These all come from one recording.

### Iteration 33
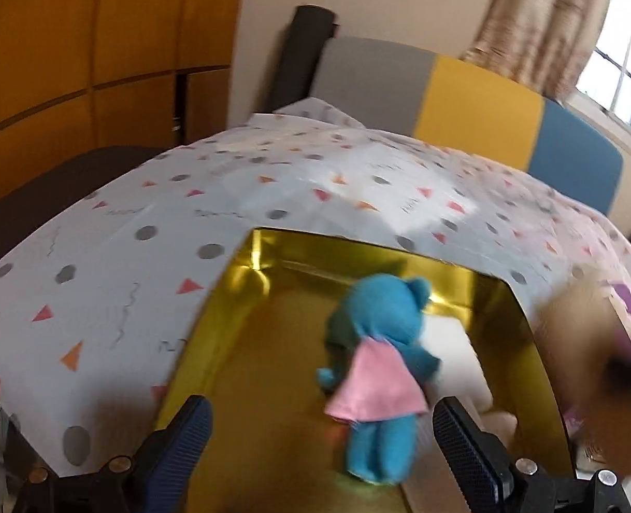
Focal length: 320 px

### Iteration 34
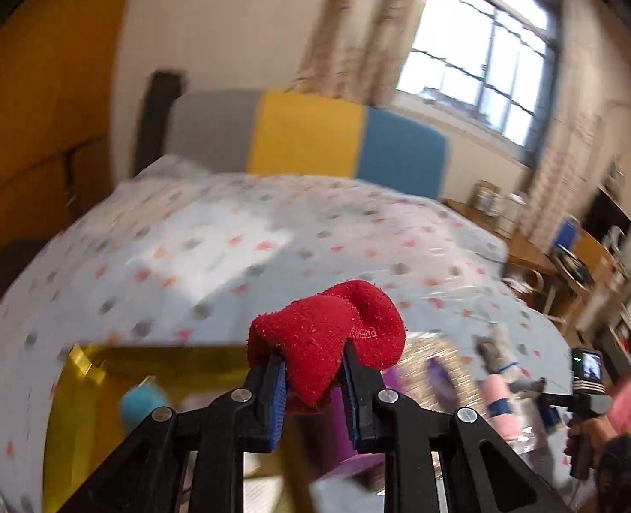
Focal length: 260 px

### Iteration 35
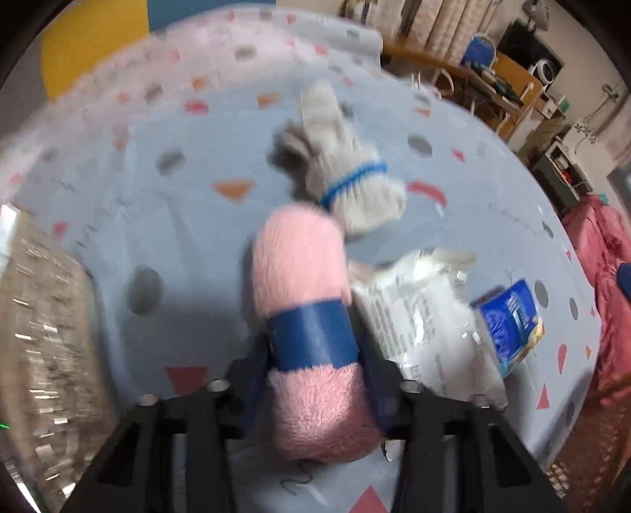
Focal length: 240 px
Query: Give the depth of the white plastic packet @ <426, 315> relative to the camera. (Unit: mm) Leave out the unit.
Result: 112
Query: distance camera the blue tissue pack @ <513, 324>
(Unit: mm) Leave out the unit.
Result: 120
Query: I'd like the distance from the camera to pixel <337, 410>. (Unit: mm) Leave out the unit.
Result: 88
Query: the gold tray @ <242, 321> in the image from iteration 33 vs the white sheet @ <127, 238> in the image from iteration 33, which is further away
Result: white sheet
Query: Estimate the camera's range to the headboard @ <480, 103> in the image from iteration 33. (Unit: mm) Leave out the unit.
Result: 842
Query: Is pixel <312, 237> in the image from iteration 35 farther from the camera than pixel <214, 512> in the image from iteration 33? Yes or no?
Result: no
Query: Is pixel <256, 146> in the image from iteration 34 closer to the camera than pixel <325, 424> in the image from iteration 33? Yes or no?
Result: no
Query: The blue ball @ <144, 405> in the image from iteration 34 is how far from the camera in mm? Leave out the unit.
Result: 175
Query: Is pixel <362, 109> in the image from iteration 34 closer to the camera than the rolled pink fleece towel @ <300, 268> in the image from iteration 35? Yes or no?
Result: no
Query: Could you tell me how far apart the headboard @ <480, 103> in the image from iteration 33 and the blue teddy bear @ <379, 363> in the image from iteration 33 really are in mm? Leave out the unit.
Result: 987
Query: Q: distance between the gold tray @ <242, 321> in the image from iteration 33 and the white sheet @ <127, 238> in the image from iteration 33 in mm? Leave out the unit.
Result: 214
